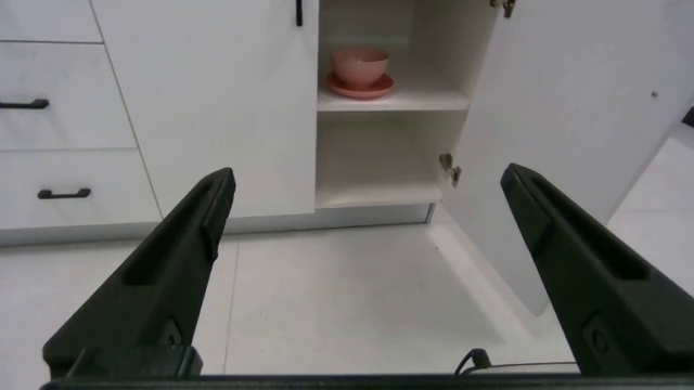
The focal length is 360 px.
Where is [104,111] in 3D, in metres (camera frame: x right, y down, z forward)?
(-0.497, -0.185, 0.731)

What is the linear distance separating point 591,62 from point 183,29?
2.347 ft

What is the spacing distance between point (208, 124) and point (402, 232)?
2.045ft

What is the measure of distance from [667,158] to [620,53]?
1446 mm

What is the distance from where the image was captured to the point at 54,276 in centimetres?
89.0

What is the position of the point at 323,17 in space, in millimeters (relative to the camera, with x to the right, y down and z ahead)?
(-70, -592, 1149)

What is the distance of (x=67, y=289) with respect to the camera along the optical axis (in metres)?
0.865

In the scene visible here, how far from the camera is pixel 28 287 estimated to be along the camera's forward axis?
34.05 inches

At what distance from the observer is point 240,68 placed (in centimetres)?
72.1

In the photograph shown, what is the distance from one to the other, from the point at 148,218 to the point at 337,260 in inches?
19.77

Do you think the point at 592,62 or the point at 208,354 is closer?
the point at 592,62

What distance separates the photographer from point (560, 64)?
62.6cm

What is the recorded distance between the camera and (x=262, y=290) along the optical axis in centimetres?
89.6

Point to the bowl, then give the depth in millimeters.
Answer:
[360, 65], 831 millimeters

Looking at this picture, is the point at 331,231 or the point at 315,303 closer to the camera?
the point at 315,303

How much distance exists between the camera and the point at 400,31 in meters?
1.215

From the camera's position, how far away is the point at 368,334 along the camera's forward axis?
32.36 inches

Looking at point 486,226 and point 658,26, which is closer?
point 658,26
